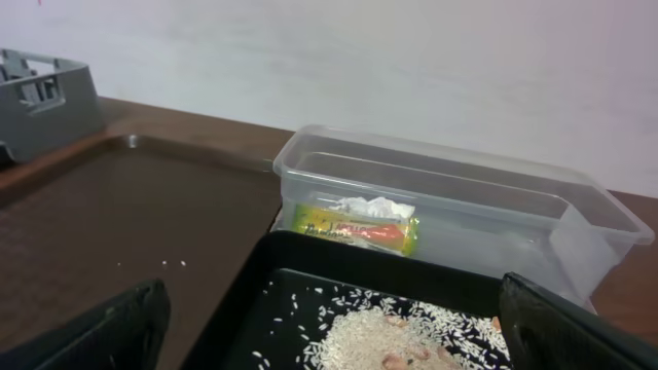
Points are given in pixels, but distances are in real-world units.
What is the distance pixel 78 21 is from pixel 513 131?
811 millimetres

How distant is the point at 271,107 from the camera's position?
622mm

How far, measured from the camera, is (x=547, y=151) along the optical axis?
55.2 cm

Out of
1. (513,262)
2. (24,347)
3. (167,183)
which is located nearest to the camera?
(24,347)

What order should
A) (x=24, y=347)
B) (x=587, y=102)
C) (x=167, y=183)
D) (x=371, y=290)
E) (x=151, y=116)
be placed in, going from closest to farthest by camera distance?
(x=24, y=347) → (x=371, y=290) → (x=167, y=183) → (x=587, y=102) → (x=151, y=116)

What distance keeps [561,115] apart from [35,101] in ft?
2.544

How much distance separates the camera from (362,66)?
0.553m

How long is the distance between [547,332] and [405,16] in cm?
52.6

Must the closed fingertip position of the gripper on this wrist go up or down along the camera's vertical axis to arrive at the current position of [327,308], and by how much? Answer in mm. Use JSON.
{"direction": "down", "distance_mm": 75}

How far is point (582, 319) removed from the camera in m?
0.065

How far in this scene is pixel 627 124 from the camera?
509 millimetres

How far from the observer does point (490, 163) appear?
1.317 ft

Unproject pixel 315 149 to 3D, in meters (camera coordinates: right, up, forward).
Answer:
(-0.013, 0.039, 0.385)

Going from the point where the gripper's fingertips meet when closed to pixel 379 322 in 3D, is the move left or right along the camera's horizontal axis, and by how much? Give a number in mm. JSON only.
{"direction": "right", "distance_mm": 46}

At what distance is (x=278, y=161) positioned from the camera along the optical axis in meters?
0.309

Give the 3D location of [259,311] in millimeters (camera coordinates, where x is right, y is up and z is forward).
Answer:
(-57, -109, 283)

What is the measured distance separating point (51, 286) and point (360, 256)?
0.268 meters

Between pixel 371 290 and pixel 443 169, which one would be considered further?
pixel 443 169

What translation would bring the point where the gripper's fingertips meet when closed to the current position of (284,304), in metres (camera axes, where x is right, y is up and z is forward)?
(-0.036, -0.071, 0.197)

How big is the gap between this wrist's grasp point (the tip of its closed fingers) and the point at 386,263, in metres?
0.220

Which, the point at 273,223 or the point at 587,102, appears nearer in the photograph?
the point at 273,223

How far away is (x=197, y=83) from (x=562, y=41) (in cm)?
60.6

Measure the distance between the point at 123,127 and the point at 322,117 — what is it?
1.129 ft

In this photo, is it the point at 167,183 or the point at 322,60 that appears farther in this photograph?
the point at 322,60

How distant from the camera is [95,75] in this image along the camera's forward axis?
2.204 feet

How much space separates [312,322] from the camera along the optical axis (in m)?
0.278

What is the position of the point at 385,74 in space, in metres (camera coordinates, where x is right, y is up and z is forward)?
(0.098, 0.180, 0.551)
